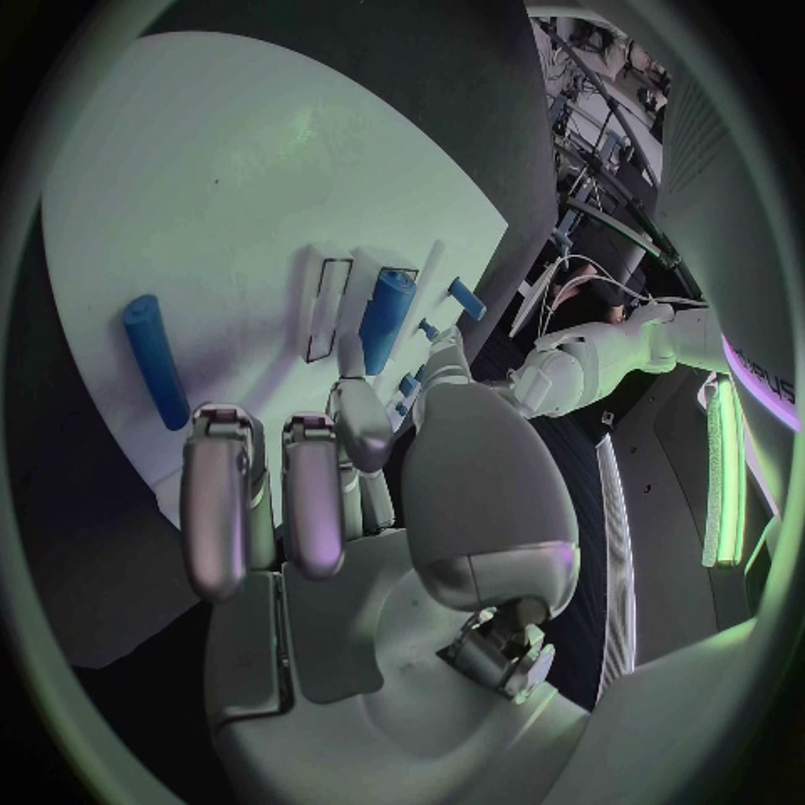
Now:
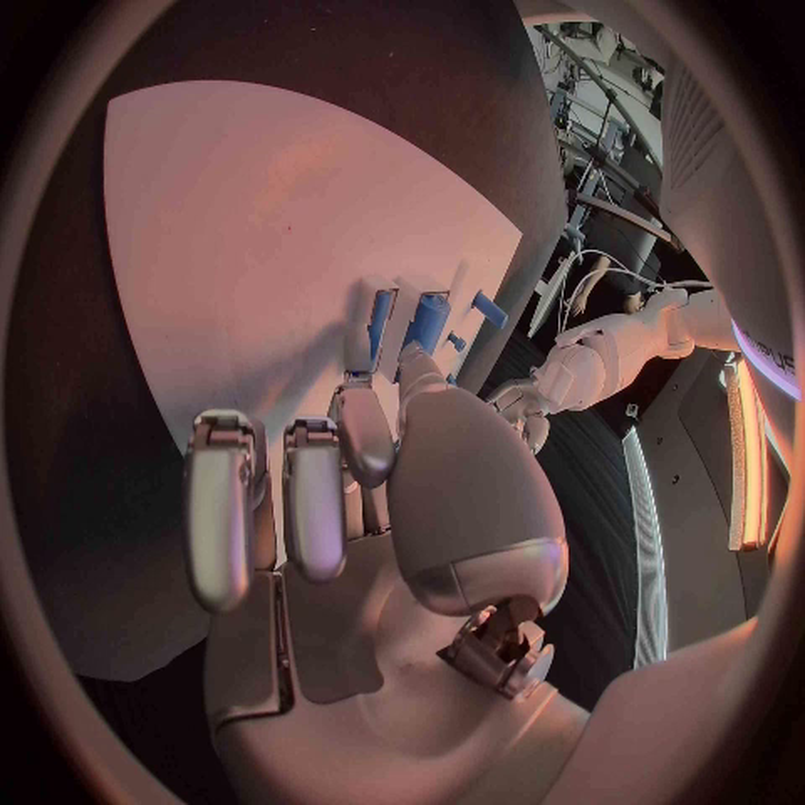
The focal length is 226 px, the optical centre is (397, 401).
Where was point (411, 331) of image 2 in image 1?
[370, 311]
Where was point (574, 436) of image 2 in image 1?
[550, 440]
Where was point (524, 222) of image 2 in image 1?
[511, 213]
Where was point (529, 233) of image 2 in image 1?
[515, 227]
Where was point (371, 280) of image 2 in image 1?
[321, 248]
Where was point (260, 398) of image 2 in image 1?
[193, 379]
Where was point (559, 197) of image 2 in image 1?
[550, 196]
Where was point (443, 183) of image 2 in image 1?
[417, 148]
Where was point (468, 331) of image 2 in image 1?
[443, 321]
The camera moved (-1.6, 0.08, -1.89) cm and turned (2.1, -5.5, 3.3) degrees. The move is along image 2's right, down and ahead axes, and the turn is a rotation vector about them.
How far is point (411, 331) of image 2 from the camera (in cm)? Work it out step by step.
Same point in image 1: (370, 311)
Lens distortion: too large to triangulate
Depth ~ 15.3 cm
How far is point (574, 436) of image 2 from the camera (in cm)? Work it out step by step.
Same point in image 1: (550, 440)
Lens distortion: too large to triangulate
Depth ~ 161.9 cm
